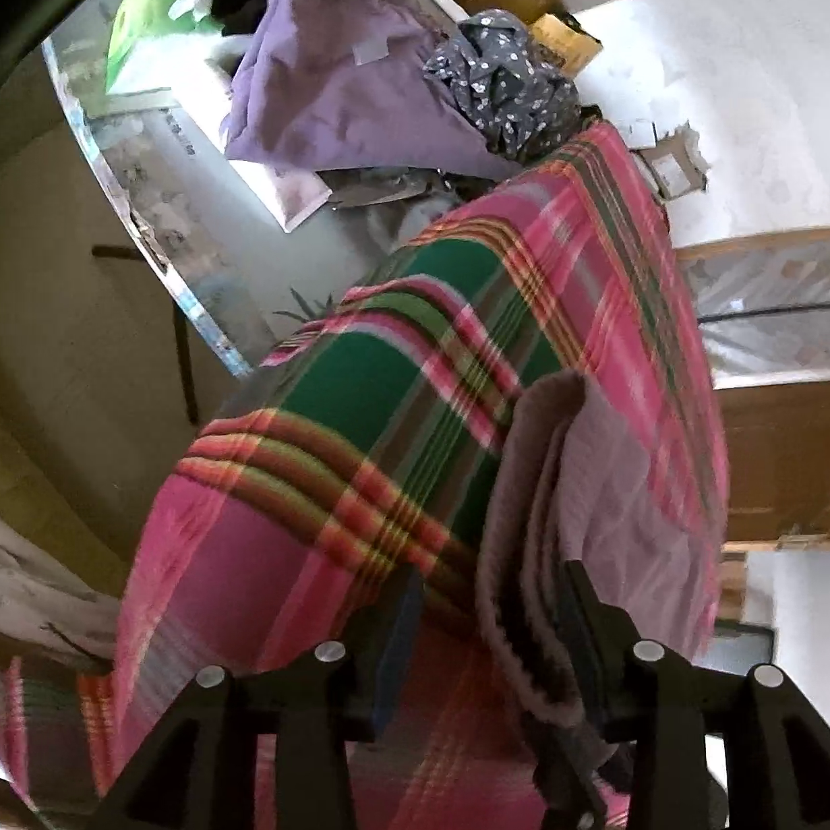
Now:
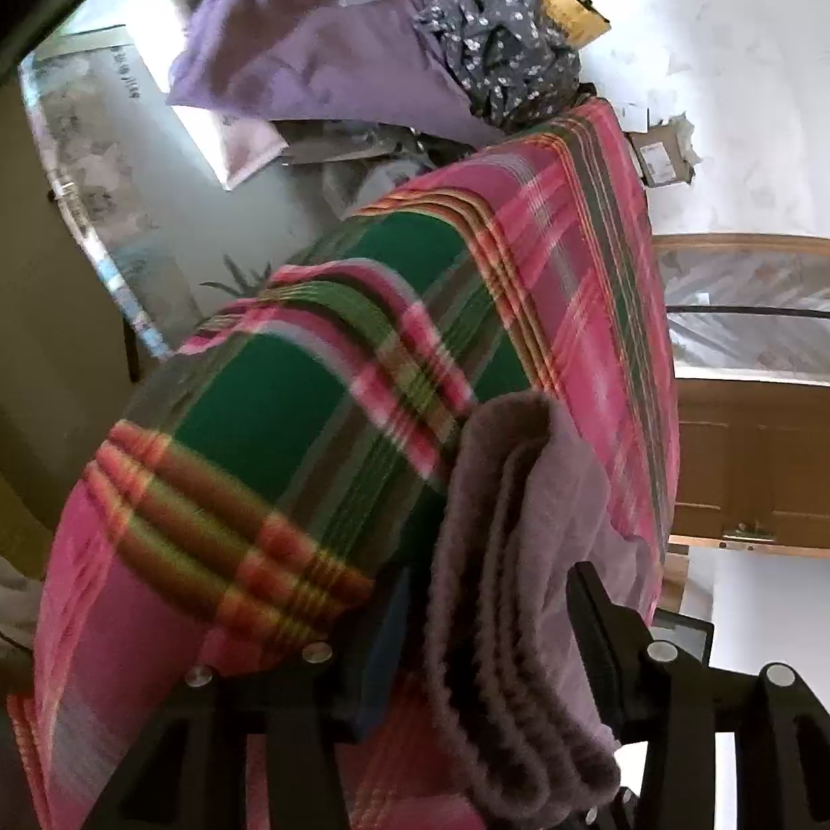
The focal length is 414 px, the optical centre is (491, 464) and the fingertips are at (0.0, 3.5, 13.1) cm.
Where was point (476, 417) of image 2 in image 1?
[524, 395]
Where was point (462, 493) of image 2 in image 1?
[514, 452]
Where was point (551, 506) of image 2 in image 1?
[587, 456]
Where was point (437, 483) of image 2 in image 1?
[495, 451]
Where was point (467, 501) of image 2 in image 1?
[518, 458]
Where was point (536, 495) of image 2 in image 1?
[573, 446]
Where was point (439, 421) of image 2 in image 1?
[493, 402]
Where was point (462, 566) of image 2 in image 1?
[515, 512]
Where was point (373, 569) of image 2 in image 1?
[447, 517]
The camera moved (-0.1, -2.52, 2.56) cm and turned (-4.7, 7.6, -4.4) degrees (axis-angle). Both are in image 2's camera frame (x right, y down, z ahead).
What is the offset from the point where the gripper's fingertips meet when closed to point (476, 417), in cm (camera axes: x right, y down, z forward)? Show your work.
Match in image 1: (524, 395)
Lens distortion: small
Corrected for the turn = (524, 395) rotated by (4.7, -7.6, 4.4) degrees = (476, 360)
Shift in y = 360 - 417 = -57 px
Pixels from centre = 360 - 464 = -104 px
Depth = (focal length · move down - pixels from centre · move ahead) / shift = (414 · (-2.52) - (-104) · 2.56) / (-57) = (-1043.28 - (-266.24)) / (-57) = -777.04 / (-57) = 13.6 cm
Right of the camera = (x - centre x) · depth / focal length = (476 - 491) · 13.6 / 414 = -0.5 cm
Down from the camera = (y - centre y) · depth / focal length = (417 - 464) · 13.6 / 414 = -1.5 cm
Offset = (right, down, depth) - fingertips = (-0.5, -1.5, 13.6) - (0.0, 3.5, 13.1) = (-0.5, -5.0, 0.5) cm
Would closing now pinch that exact spot? no
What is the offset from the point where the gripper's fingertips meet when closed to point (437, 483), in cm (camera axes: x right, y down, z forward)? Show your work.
Match in image 1: (495, 451)
Lens distortion: small
Corrected for the turn = (495, 451) rotated by (4.7, -7.6, 4.4) degrees = (442, 415)
Shift in y = 415 - 483 = -68 px
Pixels from centre = 415 - 464 = -49 px
Depth = (focal length · move down - pixels from centre · move ahead) / shift = (414 · (-2.52) - (-49) · 2.56) / (-68) = (-1043.28 - (-125.44)) / (-68) = -917.84 / (-68) = 13.5 cm
Right of the camera = (x - centre x) · depth / focal length = (437 - 491) · 13.5 / 414 = -1.8 cm
Down from the camera = (y - centre y) · depth / focal length = (483 - 464) · 13.5 / 414 = 0.6 cm
Offset = (right, down, depth) - fingertips = (-1.8, 0.6, 13.5) - (0.0, 3.5, 13.1) = (-1.8, -2.9, 0.4) cm
Would closing now pinch that exact spot? no
